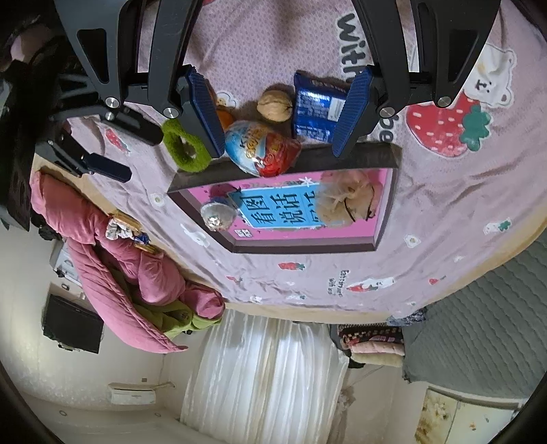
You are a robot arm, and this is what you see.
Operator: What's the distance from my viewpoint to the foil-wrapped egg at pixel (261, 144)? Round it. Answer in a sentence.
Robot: The depth is 7 in.
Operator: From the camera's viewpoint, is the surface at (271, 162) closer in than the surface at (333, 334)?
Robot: yes
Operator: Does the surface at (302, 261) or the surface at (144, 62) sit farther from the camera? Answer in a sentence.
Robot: The surface at (302, 261) is farther.
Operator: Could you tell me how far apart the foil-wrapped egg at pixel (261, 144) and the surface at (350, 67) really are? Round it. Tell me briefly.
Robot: ~4 in
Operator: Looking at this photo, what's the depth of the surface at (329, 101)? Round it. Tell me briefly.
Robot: Somewhere near 6 in.
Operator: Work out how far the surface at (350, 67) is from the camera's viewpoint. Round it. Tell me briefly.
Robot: About 6 in.
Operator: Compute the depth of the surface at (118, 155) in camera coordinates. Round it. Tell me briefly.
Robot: Around 11 in.
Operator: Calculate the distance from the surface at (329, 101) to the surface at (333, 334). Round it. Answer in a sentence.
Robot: I'd say 106 in.
